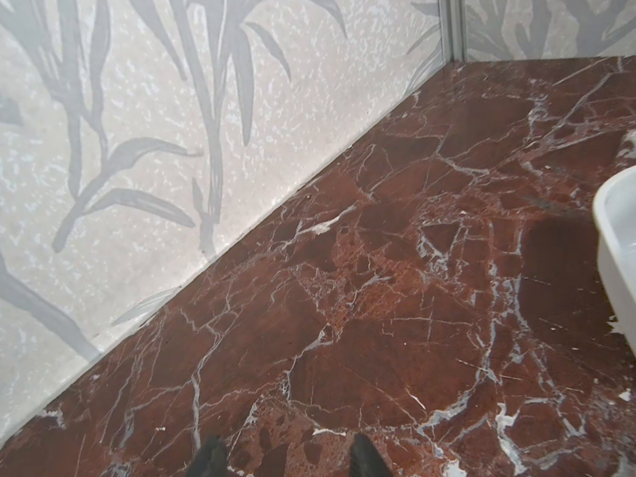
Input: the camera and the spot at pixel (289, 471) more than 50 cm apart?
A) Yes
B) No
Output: B) No
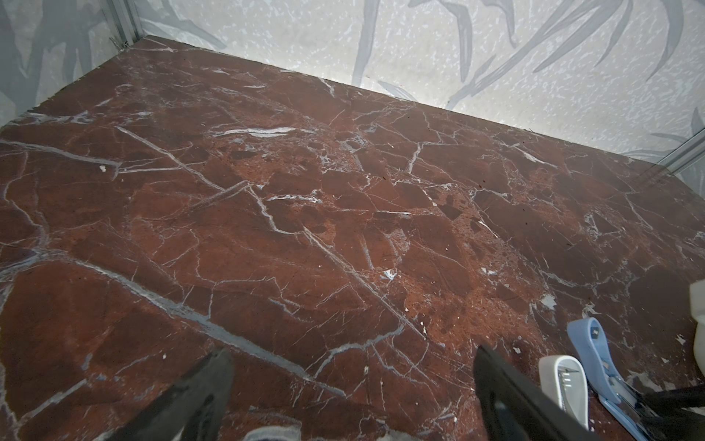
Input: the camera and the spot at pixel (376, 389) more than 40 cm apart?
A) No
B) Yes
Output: A) No
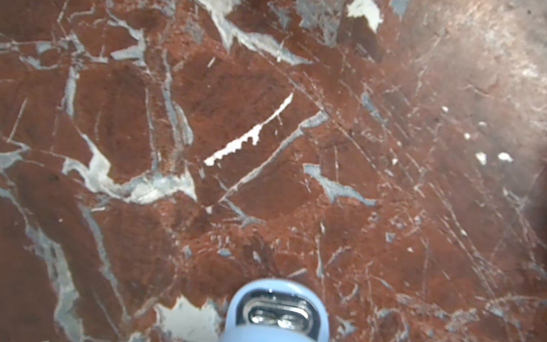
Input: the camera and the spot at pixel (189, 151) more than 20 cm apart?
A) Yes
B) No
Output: B) No
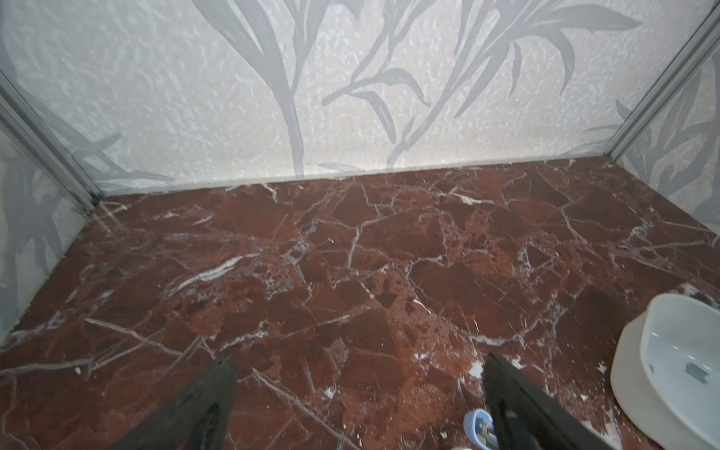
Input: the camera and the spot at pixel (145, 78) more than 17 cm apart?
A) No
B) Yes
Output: B) Yes
